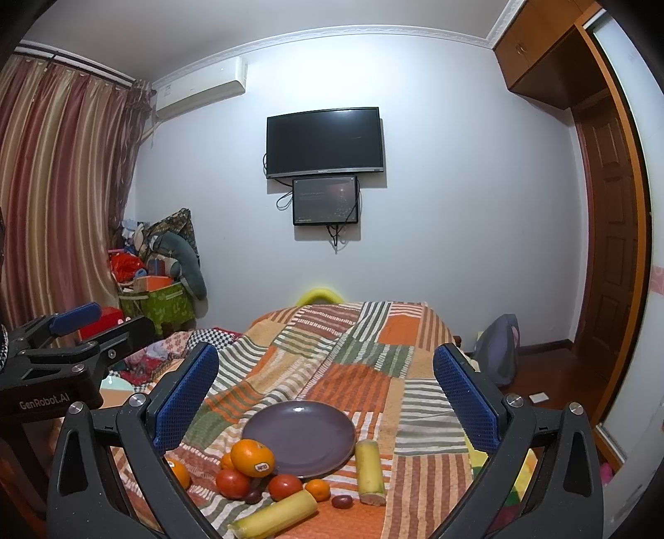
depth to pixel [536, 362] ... 1.4 meters
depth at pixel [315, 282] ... 1.6 meters
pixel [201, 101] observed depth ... 1.5 meters
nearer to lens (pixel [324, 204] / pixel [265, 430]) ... pixel [265, 430]
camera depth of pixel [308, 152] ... 1.4 meters
